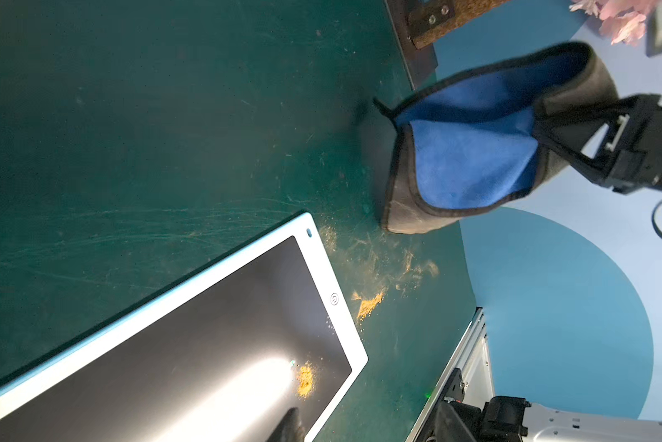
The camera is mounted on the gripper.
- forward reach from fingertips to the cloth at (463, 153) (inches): 9.2
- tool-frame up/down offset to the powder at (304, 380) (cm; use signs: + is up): -14.6
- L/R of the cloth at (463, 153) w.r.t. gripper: right
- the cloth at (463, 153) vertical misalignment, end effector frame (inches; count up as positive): 1.4
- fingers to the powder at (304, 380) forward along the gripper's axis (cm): 12.7
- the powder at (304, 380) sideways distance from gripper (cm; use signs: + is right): -6.4
